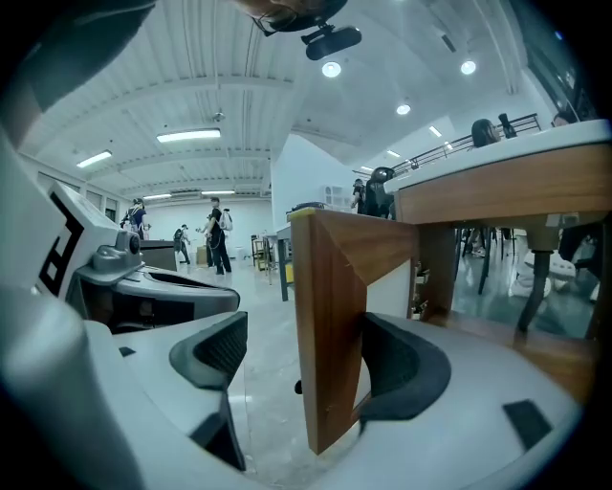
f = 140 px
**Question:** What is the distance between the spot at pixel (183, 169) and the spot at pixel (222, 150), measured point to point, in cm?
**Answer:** 158.0

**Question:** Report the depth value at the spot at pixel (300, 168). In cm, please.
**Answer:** 334.2

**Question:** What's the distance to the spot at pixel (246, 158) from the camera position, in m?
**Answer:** 3.021

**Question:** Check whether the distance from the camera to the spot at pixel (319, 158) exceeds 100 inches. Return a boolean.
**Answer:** True

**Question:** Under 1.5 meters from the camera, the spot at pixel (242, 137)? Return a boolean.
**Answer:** False

